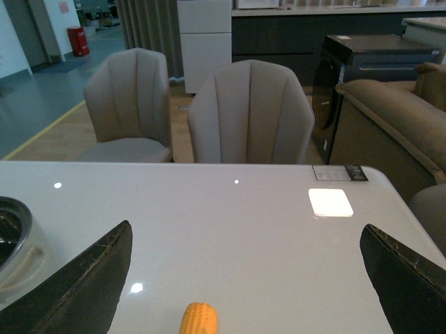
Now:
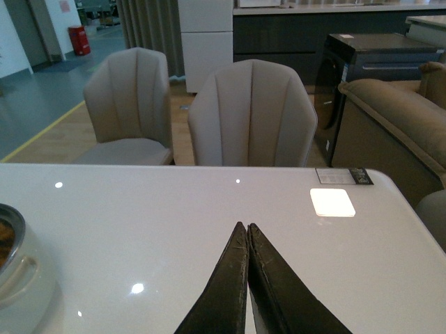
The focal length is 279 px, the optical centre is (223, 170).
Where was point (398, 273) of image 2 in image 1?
hidden
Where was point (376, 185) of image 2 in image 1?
[371, 182]
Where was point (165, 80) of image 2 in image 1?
[165, 80]
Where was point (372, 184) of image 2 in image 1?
[367, 180]
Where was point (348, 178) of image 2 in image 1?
[343, 175]
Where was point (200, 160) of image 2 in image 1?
[199, 159]
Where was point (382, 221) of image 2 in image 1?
[376, 216]
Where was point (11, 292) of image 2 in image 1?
[20, 280]
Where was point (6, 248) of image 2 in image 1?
[12, 240]
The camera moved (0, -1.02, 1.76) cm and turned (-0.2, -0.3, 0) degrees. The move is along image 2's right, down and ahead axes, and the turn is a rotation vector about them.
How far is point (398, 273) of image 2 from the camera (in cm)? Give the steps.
Same point in image 1: hidden, so can't triangulate
Estimated depth ≈ 50.0 cm
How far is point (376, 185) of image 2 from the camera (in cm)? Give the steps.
Same point in image 1: (371, 182)
Lens distortion: small
Corrected for the turn = (371, 182) rotated by (0.2, 0.3, 0) degrees = (373, 181)
Shift in y = 181 − 185 = -4 px, too small to triangulate
Estimated depth ≈ 72.0 cm
